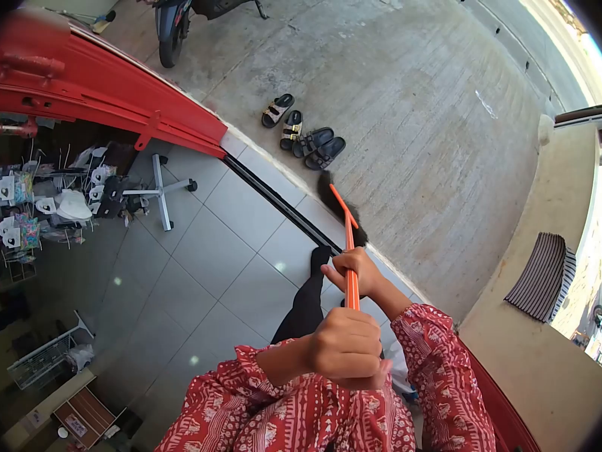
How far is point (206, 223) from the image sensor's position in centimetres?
118.5

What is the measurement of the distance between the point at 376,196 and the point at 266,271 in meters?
0.701

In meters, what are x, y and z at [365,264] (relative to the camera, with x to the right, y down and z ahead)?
(0.104, 0.061, 0.361)

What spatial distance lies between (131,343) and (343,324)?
7.169 ft

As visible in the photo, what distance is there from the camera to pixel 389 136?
116.5cm

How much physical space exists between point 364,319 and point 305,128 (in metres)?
1.130

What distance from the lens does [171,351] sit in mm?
1396

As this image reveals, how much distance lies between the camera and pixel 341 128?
1183 mm

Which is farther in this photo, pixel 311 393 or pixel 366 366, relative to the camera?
pixel 311 393

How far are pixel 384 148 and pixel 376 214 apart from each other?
37.4 centimetres

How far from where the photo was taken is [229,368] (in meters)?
0.285

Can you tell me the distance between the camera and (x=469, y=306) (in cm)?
116.5

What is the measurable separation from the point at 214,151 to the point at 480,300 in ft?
6.024

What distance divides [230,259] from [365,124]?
1050 millimetres

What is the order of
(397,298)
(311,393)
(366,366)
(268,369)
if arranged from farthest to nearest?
(397,298) > (268,369) > (311,393) > (366,366)

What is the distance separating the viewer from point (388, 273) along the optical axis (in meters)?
1.109

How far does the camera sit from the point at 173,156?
1.151m

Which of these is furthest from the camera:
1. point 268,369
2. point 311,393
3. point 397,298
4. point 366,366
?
point 397,298

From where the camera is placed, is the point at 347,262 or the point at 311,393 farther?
the point at 347,262

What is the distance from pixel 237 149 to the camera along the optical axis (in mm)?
1118

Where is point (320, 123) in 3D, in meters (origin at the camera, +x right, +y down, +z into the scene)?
(0.107, -0.557, 1.177)

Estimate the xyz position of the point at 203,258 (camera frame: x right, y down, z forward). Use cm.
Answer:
(-54.7, 18.0, 120.8)
